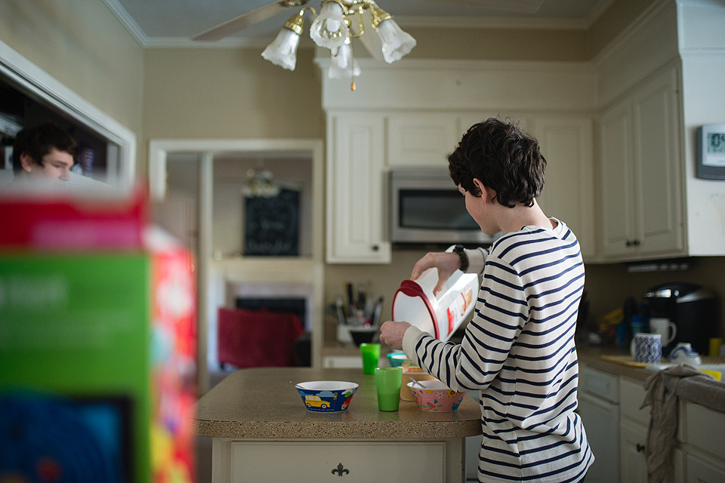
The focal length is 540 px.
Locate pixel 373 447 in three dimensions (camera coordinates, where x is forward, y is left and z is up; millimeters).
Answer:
(1180, -24, -453)

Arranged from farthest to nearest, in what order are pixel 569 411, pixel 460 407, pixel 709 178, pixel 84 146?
1. pixel 84 146
2. pixel 709 178
3. pixel 460 407
4. pixel 569 411

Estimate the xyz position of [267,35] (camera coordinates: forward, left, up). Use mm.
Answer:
(3383, 596, 1298)

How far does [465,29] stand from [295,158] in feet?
12.2

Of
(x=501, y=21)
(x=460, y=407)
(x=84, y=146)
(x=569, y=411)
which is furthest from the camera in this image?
(x=501, y=21)

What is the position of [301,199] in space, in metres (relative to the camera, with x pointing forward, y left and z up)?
(6.55, 0.74, 0.51)

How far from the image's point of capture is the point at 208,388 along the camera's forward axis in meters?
4.21

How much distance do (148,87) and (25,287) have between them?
3.61 metres

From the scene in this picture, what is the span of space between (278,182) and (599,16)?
4119mm

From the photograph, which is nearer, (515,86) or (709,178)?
(709,178)

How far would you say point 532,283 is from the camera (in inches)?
37.0

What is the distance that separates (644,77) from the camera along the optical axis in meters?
2.60

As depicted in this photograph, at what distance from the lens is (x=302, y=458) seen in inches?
46.3

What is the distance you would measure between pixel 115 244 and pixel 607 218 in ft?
10.3

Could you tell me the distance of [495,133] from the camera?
1.04 m

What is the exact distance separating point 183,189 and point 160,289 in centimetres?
680

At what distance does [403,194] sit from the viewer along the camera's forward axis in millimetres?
3107

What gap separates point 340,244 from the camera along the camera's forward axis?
3174mm

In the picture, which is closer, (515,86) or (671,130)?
(671,130)

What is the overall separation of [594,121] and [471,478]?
212cm

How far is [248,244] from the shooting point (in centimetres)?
650

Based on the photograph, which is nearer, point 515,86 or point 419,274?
point 419,274

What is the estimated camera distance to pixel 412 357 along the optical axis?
1074 millimetres
